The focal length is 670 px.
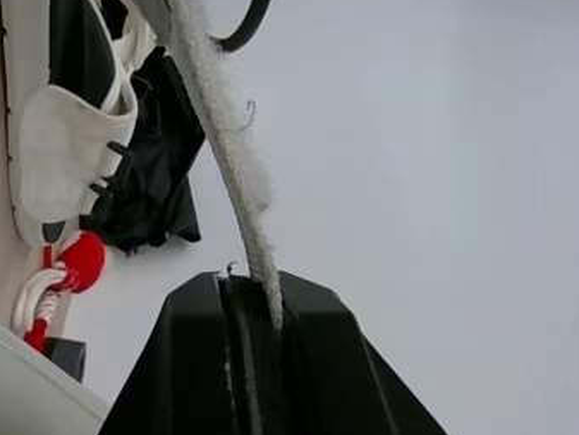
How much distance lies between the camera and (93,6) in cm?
35.0

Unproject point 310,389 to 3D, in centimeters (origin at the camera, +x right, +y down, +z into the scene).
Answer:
(0.2, 1.7, 6.5)

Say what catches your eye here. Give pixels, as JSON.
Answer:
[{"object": "strap", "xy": [191, 71]}]

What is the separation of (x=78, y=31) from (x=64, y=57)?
0.065 feet

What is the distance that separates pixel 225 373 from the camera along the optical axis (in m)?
0.07

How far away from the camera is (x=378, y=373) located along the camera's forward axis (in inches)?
2.73

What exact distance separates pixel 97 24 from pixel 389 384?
1.087ft

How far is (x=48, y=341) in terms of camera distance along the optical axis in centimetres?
56.3

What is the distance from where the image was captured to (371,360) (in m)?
0.07

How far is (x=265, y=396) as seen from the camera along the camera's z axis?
6.6 centimetres

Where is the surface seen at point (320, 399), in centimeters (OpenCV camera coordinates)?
(0.3, 1.7, 6.4)

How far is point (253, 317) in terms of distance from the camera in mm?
75

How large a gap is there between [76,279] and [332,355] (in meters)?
0.59

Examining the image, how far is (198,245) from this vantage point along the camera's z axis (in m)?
0.83
